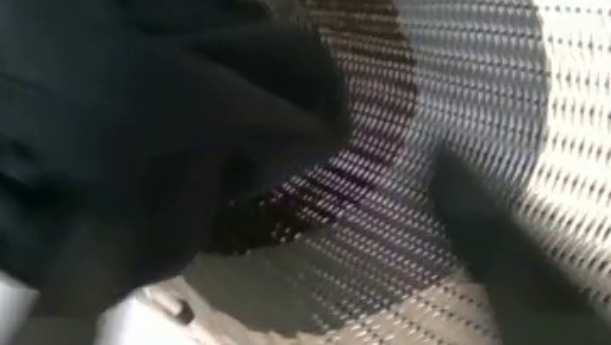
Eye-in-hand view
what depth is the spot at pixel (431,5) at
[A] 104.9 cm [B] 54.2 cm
[B] 54.2 cm
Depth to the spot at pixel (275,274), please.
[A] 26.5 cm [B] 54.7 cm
[B] 54.7 cm
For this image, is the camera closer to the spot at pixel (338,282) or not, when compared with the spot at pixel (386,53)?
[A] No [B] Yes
[B] Yes
